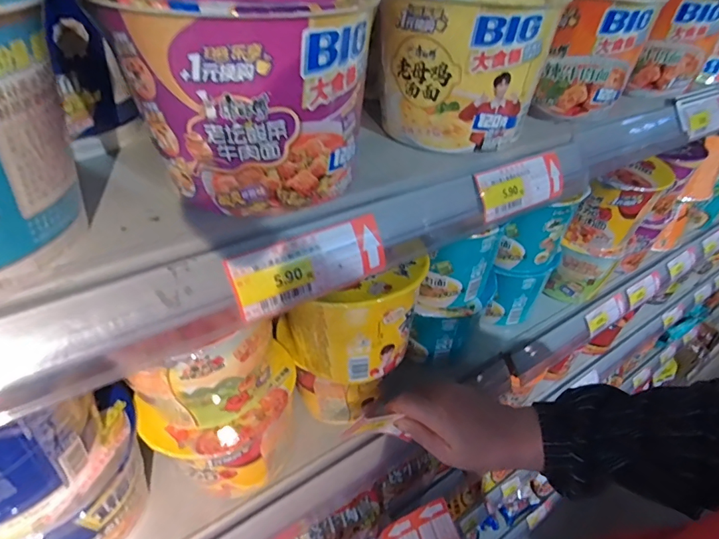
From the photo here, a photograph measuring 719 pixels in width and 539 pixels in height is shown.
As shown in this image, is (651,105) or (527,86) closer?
(527,86)

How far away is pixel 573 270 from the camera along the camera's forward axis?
1.982 feet

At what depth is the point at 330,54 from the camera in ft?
0.72

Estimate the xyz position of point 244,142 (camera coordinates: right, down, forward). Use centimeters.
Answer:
(-5.7, -6.4, 23.3)

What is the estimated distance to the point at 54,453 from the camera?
305 mm

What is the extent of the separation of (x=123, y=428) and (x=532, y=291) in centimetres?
46.6

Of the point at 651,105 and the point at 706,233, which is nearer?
the point at 651,105

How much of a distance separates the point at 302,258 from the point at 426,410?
240mm

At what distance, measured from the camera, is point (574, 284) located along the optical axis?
619mm

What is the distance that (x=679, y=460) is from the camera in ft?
1.17

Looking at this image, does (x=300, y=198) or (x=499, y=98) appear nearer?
(x=300, y=198)

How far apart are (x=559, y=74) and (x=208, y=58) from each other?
12.31 inches

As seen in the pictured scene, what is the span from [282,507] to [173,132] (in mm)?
371

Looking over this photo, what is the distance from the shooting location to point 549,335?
0.61m

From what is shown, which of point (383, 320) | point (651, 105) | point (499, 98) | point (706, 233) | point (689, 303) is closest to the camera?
point (499, 98)

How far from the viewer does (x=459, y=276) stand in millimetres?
451

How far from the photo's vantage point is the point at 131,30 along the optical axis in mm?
207

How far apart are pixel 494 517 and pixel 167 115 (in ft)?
4.33

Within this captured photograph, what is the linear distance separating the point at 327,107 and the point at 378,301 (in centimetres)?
15.4

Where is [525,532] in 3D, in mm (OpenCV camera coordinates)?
(475, 750, 1248)

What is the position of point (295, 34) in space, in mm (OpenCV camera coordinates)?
(-28, -105, 205)

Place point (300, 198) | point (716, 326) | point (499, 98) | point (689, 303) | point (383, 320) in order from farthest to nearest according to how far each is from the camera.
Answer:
point (716, 326) > point (689, 303) > point (383, 320) > point (499, 98) > point (300, 198)

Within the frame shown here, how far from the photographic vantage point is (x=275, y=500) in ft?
1.47
